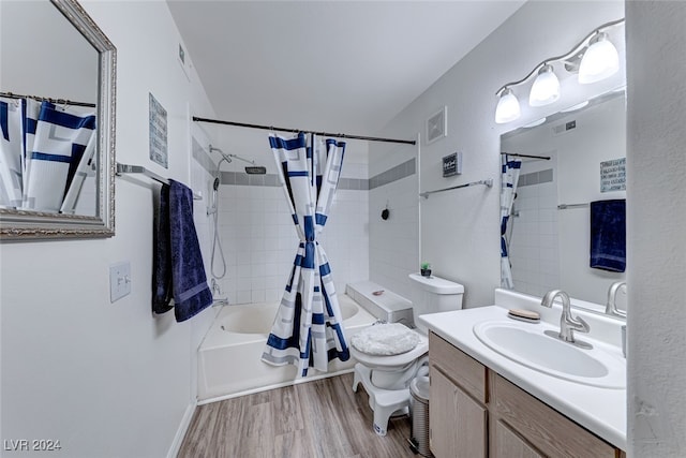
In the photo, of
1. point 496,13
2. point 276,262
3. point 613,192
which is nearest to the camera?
point 613,192

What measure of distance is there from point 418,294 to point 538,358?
2.71ft

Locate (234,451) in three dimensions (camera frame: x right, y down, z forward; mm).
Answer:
(-622, 1268, 1408)

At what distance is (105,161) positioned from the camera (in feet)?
2.68

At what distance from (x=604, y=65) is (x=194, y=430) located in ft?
9.10

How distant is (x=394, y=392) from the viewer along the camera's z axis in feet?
5.15

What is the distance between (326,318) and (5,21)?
1981 mm

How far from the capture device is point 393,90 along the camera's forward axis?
207 cm

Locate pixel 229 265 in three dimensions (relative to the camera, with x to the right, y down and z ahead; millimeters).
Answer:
(-1278, 412, 2783)

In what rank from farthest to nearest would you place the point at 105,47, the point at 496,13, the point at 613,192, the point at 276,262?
the point at 276,262
the point at 496,13
the point at 613,192
the point at 105,47

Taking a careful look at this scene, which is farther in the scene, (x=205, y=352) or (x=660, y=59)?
(x=205, y=352)

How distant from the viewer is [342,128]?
289cm

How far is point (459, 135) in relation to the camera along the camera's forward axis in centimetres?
173

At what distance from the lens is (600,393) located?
0.68 meters

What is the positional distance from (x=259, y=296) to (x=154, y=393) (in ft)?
5.67

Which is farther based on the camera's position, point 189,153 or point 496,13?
point 189,153

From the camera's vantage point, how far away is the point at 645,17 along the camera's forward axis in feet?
1.14

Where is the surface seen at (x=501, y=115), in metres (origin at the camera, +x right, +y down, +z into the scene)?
(0.87, -0.63, 1.36)

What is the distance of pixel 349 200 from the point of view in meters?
3.22

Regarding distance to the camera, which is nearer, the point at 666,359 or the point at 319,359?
the point at 666,359

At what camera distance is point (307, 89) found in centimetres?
204

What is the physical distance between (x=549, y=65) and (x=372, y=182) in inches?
84.1

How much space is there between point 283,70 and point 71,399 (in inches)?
78.6
